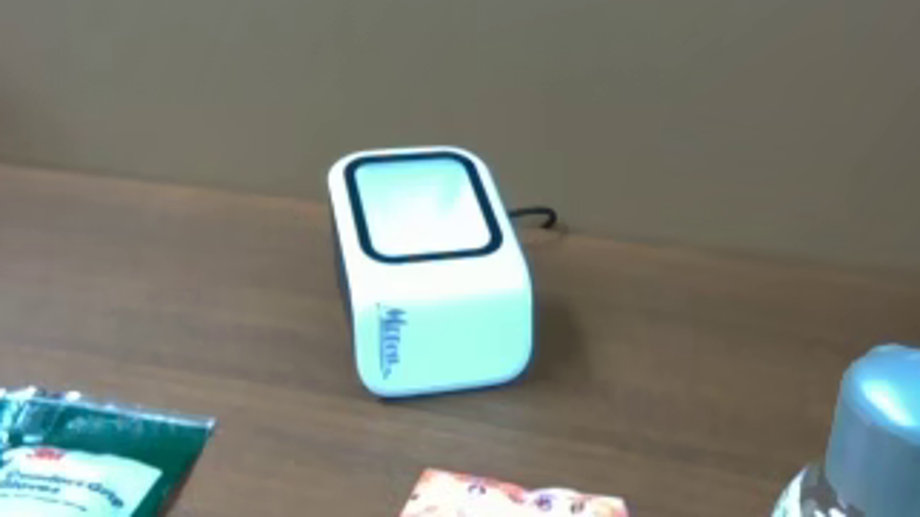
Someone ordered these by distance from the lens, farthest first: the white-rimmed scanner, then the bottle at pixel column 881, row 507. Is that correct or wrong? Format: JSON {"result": "correct"}
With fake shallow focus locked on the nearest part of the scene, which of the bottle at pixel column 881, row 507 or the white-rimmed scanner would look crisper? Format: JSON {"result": "the bottle"}
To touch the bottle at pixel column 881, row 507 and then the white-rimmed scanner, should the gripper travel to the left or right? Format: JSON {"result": "left"}
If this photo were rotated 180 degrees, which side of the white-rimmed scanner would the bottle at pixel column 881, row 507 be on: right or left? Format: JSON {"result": "left"}
